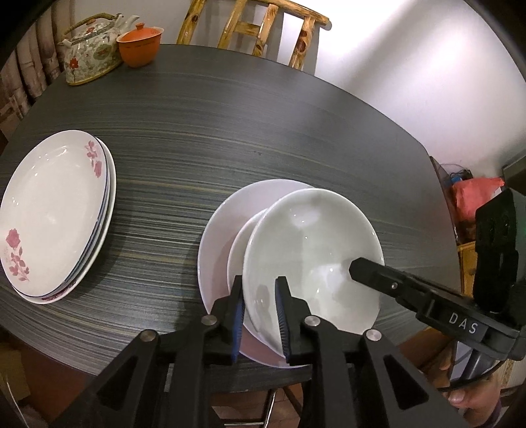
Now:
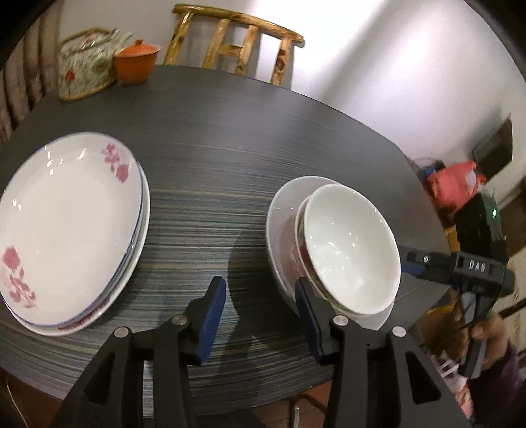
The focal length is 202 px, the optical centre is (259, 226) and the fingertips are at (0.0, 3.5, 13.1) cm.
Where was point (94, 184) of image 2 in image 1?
[79, 175]
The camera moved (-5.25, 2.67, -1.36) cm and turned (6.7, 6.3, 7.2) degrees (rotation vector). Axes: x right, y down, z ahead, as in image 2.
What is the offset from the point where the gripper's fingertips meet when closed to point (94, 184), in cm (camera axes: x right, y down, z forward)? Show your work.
Same point in image 1: (79, 175)
Lens distortion: too large to triangulate
Estimated depth ~ 13.9 cm
Right of the camera ~ -15.5 cm
Down from the camera ~ -4.0 cm
From the fingertips = (right, down, depth) - fingertips = (-15.5, -4.0, 13.9) - (0.0, 3.5, 13.1) = (-15.5, -7.5, 0.8) cm
Between the fingers? no
